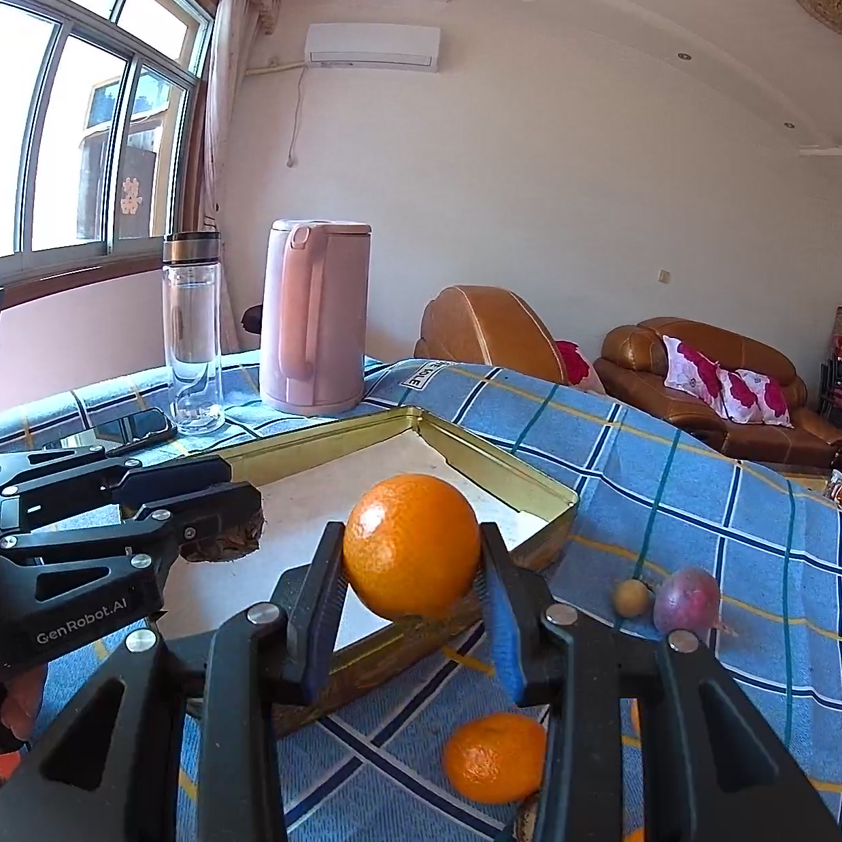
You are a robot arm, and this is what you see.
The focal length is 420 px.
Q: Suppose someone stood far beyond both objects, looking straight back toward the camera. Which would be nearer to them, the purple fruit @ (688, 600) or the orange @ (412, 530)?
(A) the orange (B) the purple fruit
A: B
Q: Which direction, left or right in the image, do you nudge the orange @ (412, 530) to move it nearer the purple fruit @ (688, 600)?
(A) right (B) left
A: A
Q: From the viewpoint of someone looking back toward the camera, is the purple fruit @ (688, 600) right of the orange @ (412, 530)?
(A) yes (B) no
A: B
